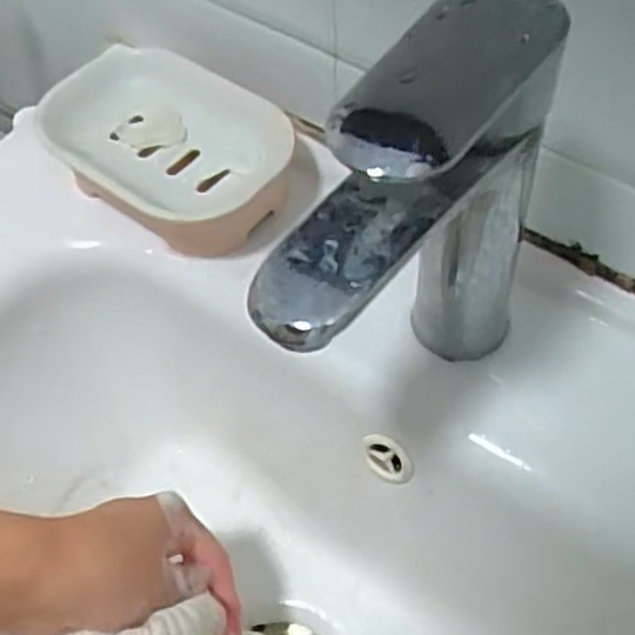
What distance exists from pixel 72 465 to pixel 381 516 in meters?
0.19

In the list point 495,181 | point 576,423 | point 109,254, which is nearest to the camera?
point 495,181

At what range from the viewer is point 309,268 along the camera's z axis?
0.895ft

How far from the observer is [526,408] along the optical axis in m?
0.40

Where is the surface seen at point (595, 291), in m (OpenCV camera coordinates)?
(0.139, -0.013, 0.419)

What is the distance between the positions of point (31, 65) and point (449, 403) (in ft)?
1.54

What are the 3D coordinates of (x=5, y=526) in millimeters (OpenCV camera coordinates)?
(-118, 79, 321)

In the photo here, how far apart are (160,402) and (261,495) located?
0.268 feet

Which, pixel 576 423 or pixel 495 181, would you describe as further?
pixel 576 423

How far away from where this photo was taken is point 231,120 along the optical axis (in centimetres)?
47.1

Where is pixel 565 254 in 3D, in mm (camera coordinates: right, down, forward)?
(127, -32, 430)

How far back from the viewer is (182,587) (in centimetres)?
38.2

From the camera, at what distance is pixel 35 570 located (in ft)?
1.05

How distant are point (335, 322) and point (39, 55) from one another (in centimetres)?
49.6

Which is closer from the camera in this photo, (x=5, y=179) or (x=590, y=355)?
(x=590, y=355)

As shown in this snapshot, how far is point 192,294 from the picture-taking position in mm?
474

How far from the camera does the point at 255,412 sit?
484 mm

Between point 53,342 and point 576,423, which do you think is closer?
point 576,423

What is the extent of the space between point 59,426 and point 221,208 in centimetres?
17.9

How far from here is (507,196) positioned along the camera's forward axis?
315 mm

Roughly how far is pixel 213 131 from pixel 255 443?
18.1 cm

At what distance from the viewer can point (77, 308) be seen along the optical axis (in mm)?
485

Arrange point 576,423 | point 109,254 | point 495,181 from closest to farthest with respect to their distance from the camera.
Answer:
point 495,181, point 576,423, point 109,254
